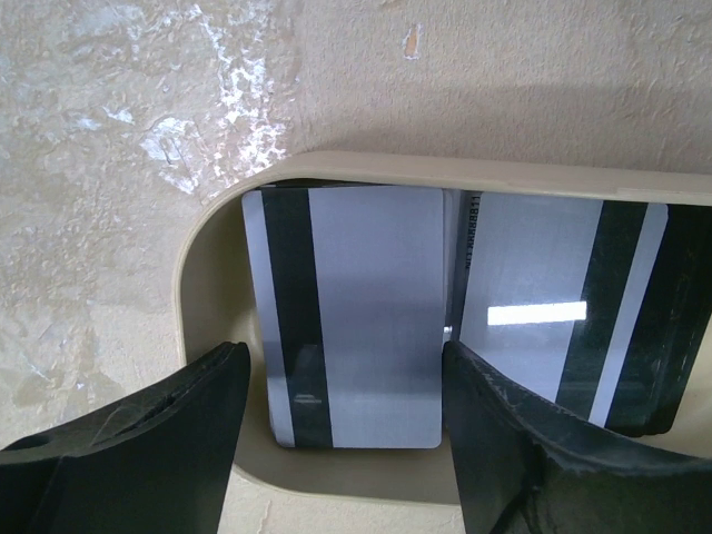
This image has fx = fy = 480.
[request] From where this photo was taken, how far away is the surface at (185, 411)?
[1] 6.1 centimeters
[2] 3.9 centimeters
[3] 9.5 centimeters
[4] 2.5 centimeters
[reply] [3]
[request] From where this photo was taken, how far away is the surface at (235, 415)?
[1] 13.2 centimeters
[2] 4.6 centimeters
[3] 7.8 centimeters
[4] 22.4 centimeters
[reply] [1]
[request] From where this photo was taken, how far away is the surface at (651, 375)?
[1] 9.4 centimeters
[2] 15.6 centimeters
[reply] [2]
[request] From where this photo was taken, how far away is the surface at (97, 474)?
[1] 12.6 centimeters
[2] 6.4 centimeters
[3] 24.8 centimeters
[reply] [2]
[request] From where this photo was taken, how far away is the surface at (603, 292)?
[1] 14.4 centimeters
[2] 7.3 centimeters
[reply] [1]
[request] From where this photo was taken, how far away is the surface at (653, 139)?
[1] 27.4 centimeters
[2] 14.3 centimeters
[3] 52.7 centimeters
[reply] [2]
